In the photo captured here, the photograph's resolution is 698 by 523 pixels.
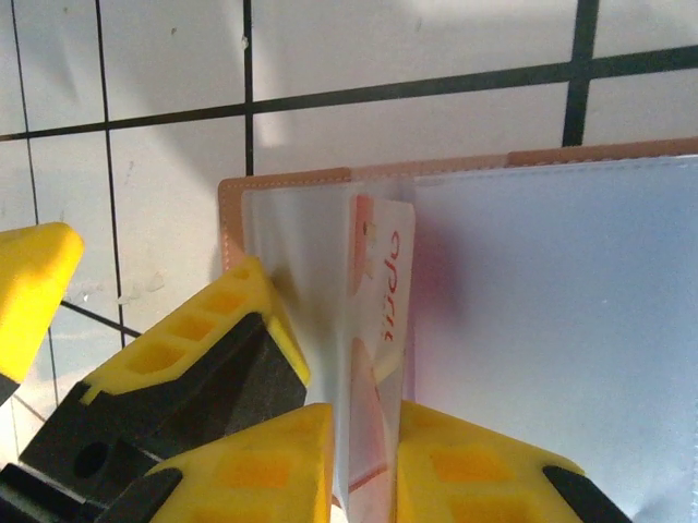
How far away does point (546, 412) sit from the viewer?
0.099m

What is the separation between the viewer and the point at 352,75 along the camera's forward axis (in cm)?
11.8

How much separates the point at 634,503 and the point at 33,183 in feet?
1.074

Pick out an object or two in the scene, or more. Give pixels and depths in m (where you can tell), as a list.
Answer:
- holder (522, 304): 0.099 m
- white card (376, 295)

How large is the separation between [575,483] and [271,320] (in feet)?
0.230

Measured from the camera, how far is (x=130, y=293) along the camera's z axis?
8.28 inches

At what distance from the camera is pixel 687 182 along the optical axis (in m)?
0.079

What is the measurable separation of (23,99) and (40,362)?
176 mm

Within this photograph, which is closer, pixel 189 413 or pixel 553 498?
pixel 553 498

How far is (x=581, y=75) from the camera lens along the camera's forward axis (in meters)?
0.086

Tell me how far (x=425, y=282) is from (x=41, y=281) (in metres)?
0.153

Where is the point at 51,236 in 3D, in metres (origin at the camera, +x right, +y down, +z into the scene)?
(-0.118, -0.012, 0.170)

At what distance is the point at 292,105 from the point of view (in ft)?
0.435

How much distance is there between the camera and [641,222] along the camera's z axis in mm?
84

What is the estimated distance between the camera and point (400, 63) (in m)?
0.110

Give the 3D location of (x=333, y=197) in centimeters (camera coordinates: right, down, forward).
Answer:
(-0.4, -2.0, 12.5)

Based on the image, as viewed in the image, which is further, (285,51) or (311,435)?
(285,51)

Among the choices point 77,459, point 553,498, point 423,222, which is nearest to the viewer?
point 553,498
